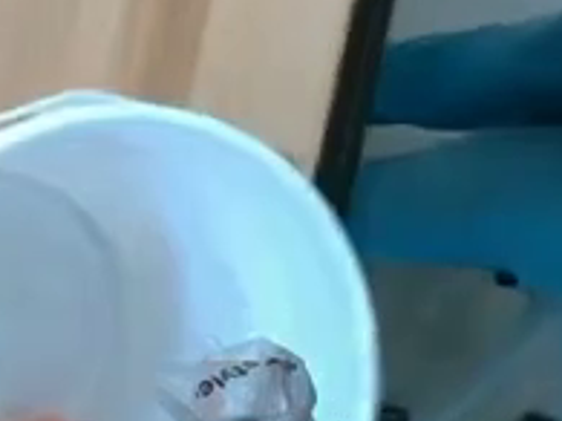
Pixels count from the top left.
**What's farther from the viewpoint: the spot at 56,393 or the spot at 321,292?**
The spot at 56,393.

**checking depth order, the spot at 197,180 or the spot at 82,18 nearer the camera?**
The spot at 197,180.

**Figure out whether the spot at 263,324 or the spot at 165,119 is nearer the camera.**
The spot at 165,119.

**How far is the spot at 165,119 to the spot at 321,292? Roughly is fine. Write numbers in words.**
Seven centimetres.

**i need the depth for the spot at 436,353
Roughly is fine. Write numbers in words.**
One hundred fifty-five centimetres.

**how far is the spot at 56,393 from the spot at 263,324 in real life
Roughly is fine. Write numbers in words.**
Nine centimetres.

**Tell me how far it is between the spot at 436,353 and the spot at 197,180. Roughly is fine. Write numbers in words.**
One hundred thirty-six centimetres.

